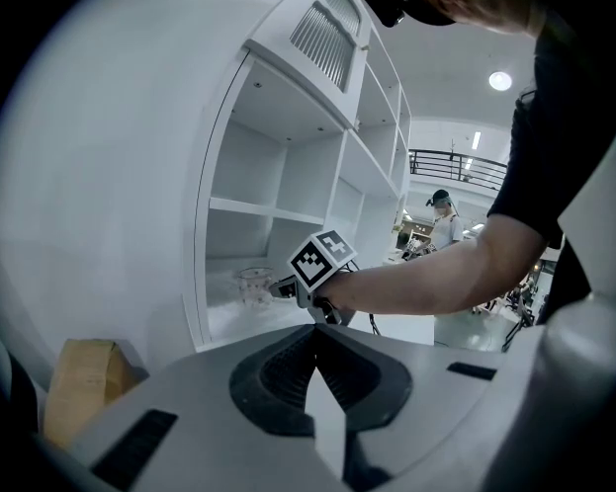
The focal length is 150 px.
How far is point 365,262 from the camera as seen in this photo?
39.68 inches

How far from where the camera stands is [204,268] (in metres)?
0.194

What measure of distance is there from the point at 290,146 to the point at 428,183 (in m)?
5.346

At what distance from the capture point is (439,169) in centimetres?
341.1

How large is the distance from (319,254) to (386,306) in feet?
0.395

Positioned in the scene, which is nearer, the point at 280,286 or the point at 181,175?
the point at 181,175

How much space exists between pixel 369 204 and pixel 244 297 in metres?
0.952

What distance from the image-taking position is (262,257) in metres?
0.538

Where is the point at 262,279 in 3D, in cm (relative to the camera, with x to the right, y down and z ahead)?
(-10.5, 7.7, 33.3)

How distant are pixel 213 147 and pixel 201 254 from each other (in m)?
0.146

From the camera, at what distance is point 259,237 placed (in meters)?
0.520

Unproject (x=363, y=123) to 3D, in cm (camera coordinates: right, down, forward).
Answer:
(28.7, -64.8, 62.5)

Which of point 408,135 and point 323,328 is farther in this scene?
point 408,135

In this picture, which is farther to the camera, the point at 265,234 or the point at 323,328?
the point at 265,234

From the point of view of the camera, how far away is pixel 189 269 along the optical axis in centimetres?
17.8

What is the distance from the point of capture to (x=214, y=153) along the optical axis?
158 mm

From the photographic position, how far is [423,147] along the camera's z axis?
3.324 metres

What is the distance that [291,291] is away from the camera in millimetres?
273

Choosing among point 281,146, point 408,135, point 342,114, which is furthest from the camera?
point 408,135

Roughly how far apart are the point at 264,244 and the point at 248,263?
91 mm

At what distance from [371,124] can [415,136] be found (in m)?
4.661

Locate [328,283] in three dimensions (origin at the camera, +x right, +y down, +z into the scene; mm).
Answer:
(33, 59, 230)

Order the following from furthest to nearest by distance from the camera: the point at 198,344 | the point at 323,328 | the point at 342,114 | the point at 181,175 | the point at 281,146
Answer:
the point at 281,146, the point at 342,114, the point at 198,344, the point at 181,175, the point at 323,328
